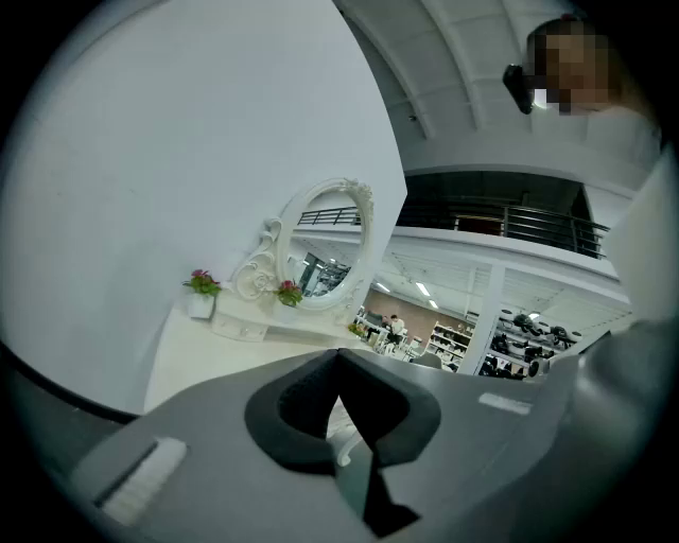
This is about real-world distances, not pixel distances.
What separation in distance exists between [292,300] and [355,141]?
0.875 meters

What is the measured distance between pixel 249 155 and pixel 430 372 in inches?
27.16

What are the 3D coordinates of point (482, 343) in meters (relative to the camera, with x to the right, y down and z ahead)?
(1.864, 0.949, 1.572)

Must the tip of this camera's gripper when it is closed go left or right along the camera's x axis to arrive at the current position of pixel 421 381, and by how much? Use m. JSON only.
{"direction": "right", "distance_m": 0.030}

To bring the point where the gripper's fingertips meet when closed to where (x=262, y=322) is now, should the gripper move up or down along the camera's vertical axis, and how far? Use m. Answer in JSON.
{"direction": "down", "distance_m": 0.106}

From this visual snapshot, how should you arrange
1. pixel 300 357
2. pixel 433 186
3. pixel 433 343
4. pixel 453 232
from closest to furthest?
pixel 300 357, pixel 453 232, pixel 433 186, pixel 433 343

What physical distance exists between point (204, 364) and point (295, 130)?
2.719 feet

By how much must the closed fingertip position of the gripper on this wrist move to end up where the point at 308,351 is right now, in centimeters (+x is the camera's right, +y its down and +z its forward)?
(-13.2, 27.1, 48.4)

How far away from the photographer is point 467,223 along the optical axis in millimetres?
2767

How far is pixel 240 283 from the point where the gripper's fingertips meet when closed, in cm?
52.1

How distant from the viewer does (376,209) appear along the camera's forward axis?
0.947 m

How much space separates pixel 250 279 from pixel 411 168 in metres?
4.576

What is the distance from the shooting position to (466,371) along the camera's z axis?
153.6 cm

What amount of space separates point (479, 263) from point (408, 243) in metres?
1.336

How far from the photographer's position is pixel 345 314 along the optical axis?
2.876ft

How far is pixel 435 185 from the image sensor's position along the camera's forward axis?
3.647 m

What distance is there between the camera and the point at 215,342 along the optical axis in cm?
35.3

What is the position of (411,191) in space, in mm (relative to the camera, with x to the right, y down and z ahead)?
(2047, -2266, 4078)

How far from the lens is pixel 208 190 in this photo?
0.394 m

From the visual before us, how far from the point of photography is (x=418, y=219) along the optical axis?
143.65 inches

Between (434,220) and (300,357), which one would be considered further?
(434,220)

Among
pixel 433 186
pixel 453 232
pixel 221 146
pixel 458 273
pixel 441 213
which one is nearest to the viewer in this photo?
pixel 221 146

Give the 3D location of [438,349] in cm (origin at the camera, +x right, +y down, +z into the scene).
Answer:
(331.1, 263.8, 452.8)

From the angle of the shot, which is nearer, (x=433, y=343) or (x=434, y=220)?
(x=434, y=220)

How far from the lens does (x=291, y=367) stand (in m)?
0.078

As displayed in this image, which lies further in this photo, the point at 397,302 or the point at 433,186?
the point at 397,302

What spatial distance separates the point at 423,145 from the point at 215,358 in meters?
5.353
